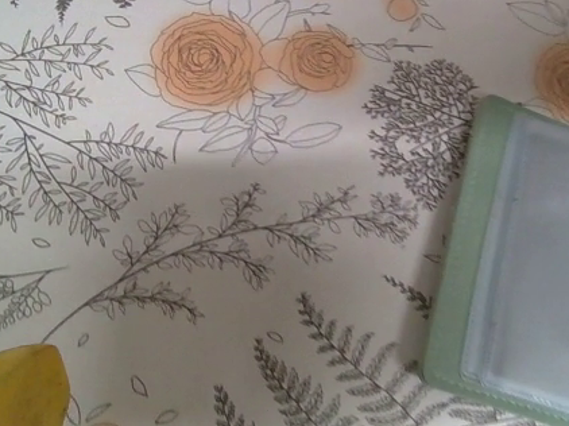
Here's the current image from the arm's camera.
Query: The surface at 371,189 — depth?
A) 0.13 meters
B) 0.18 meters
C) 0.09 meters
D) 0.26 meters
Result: B
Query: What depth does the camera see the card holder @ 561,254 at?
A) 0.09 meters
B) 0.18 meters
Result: B
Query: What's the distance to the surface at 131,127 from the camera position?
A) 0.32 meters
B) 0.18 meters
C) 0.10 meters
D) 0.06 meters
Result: B
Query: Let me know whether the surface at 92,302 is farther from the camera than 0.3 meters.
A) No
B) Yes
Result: A
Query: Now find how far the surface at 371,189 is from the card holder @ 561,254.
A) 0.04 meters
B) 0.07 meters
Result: B
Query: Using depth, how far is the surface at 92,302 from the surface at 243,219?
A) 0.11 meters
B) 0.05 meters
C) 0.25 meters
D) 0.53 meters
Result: B
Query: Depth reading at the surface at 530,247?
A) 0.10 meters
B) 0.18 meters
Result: B
